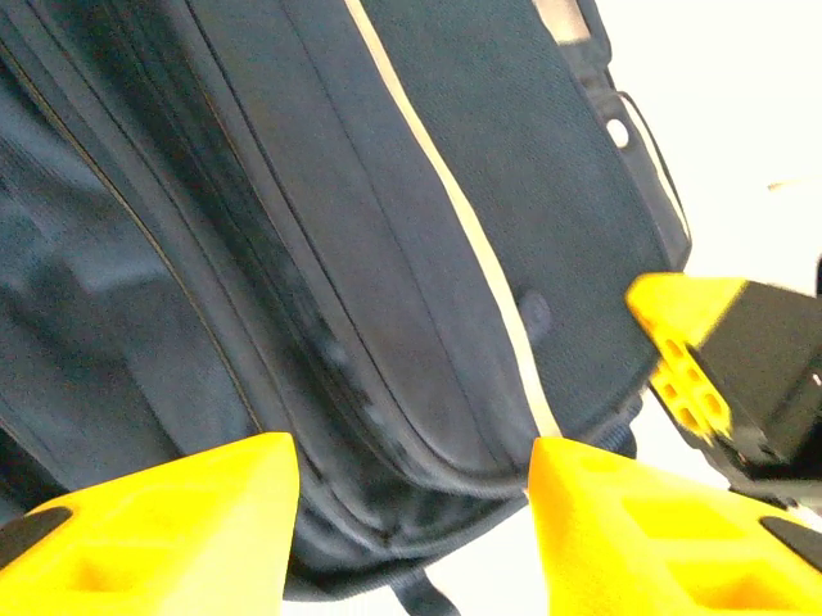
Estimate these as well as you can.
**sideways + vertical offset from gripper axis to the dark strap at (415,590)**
right: 0.1 cm; down: 20.8 cm

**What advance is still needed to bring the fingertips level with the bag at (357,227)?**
approximately 6.5 cm

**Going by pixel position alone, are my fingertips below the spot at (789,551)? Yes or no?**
no

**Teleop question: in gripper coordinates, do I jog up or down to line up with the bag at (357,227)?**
up

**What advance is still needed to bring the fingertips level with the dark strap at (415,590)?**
approximately 9.8 cm

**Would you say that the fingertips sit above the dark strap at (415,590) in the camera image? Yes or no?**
yes

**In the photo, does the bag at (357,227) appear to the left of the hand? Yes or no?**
yes

